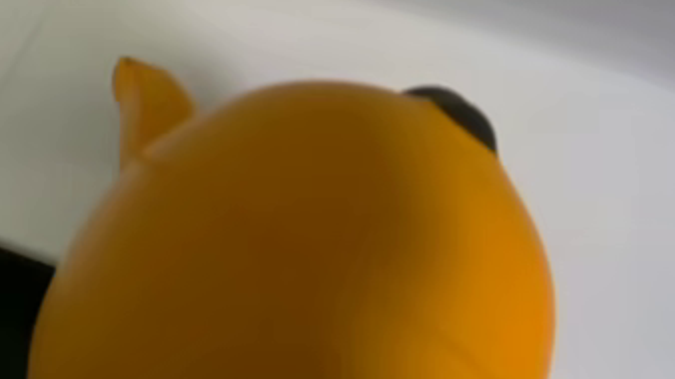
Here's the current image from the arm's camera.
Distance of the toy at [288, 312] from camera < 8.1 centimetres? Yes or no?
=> yes
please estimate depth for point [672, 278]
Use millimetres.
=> 223 millimetres
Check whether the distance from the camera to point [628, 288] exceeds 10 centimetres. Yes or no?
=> yes
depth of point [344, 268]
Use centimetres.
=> 6.3 centimetres
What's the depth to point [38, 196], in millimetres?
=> 198 millimetres
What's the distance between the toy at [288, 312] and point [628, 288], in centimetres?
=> 18.5 centimetres
